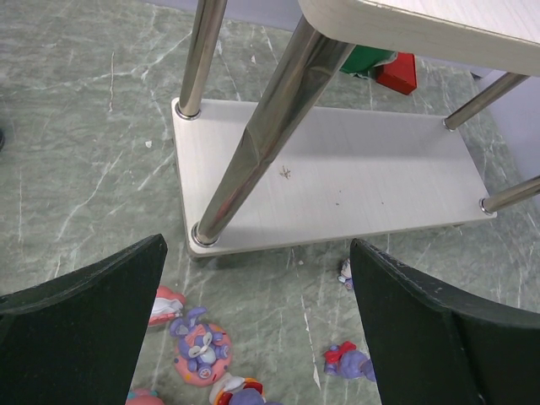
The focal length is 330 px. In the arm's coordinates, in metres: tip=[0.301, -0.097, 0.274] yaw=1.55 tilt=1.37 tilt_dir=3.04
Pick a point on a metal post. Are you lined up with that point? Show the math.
Metal post: pixel (314, 56)
Going straight down, the gripper lands at: (190, 309)
Offset right in the image ≈ 0.005 m
Offset up in the image ≈ 0.063 m
Image right, in the arm's axes = (cos(yaw), sin(yaw)) = (cos(1.55), sin(1.55)) = (0.021, 1.000)
Image up, in the arm's axes = (-sin(yaw), cos(yaw)) = (-1.000, 0.021)
Move = offset right * image right + offset up * image up = 0.005 * (0.021, 1.000) + 0.063 * (-1.000, 0.021) = (-0.063, 0.006) m
New position = tip + move = (0.301, -0.097) + (-0.063, 0.006) = (0.238, -0.091) m
Length of the move = sqrt((-0.063)^2 + 0.006^2) = 0.063 m
Lined up (within 0.02 m)? 0.063 >= 0.02, so no
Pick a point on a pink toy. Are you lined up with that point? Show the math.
Pink toy: pixel (203, 358)
Going straight down, the gripper lands at: (190, 309)
Offset right in the image ≈ 0.026 m
Offset up in the image ≈ -0.039 m
Image right, in the arm's axes = (cos(yaw), sin(yaw)) = (cos(1.55), sin(1.55)) = (0.021, 1.000)
Image up, in the arm's axes = (-sin(yaw), cos(yaw)) = (-1.000, 0.021)
Move = offset right * image right + offset up * image up = 0.026 * (0.021, 1.000) + (-0.039) * (-1.000, 0.021) = (0.040, 0.025) m
New position = tip + move = (0.301, -0.097) + (0.040, 0.025) = (0.341, -0.072) m
Length of the move = sqrt(0.040^2 + 0.025^2) = 0.047 m
Lined up (within 0.02 m)? 0.047 >= 0.02, so no
